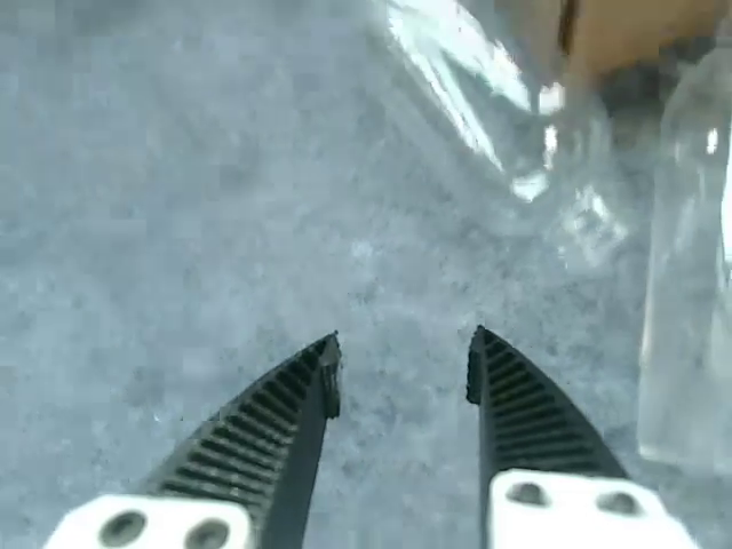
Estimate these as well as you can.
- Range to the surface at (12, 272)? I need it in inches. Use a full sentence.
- The camera is separated from the surface at (12, 272) by 7.9 inches.
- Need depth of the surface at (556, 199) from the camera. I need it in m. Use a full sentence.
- In camera coordinates, the surface at (556, 199) has a depth of 0.151 meters.
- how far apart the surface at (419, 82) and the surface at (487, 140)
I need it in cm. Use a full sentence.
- The real-world distance between the surface at (419, 82) and the surface at (487, 140) is approximately 3.1 centimeters.
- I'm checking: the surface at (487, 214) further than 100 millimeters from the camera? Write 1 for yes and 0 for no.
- 1
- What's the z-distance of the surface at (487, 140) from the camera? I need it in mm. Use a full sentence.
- Measured from the camera, the surface at (487, 140) is 161 millimeters away.
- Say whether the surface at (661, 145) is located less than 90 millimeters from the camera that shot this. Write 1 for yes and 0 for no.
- 0
